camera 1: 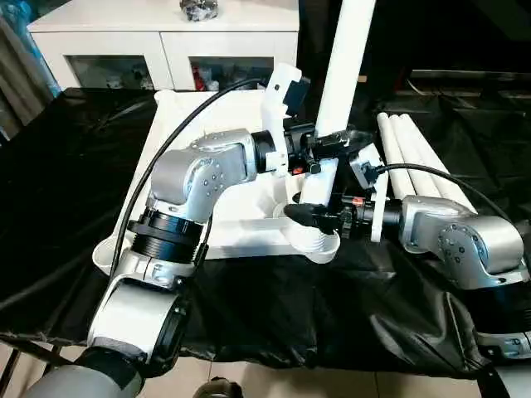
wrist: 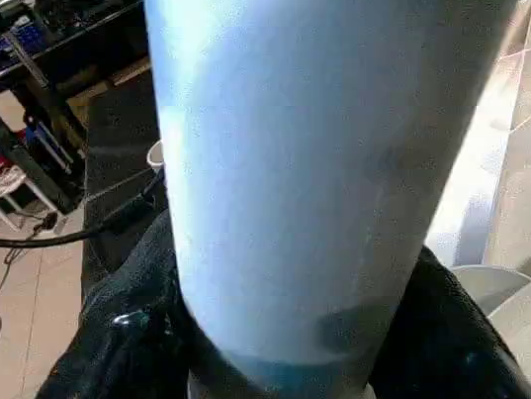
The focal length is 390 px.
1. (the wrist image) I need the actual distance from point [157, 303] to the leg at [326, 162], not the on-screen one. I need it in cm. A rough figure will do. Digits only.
4
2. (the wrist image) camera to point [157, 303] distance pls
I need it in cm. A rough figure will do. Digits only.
7
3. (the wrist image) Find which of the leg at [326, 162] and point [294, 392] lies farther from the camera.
point [294, 392]
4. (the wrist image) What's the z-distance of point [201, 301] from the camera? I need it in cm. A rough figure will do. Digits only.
7
